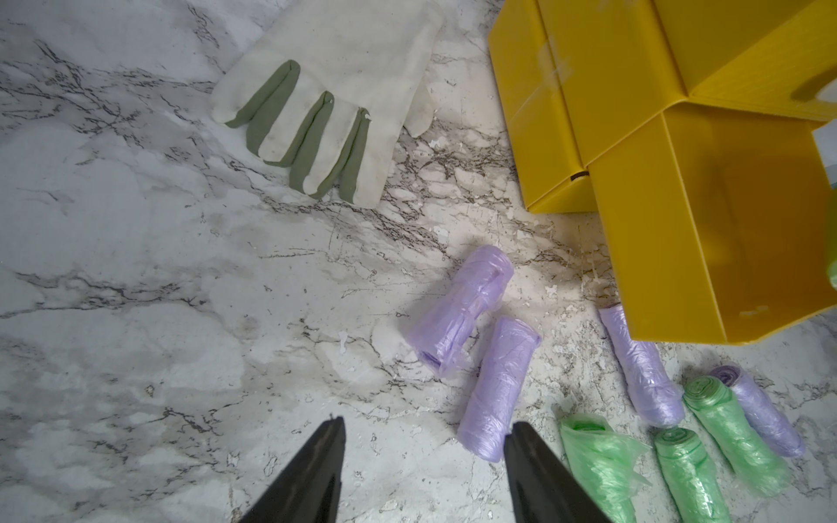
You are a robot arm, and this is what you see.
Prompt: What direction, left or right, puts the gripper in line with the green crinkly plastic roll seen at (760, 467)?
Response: Right.

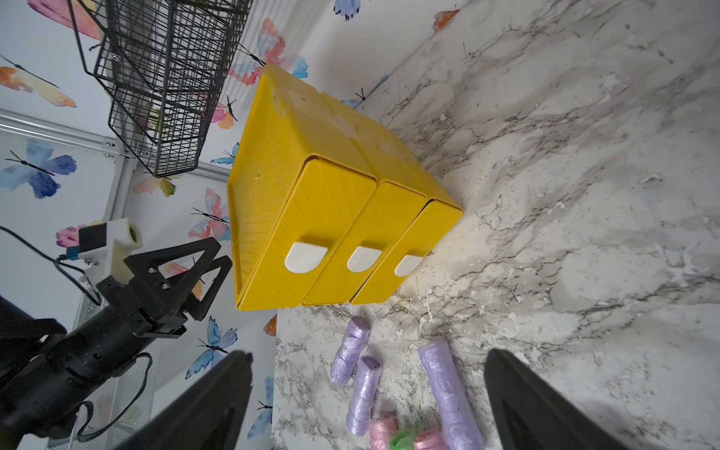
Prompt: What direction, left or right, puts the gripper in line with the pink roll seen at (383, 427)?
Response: Right.

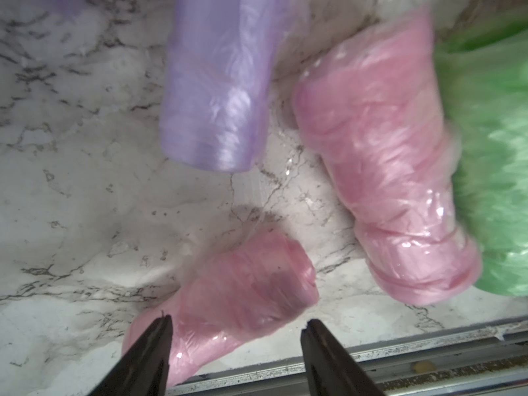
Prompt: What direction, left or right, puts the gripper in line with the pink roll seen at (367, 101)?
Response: Right.

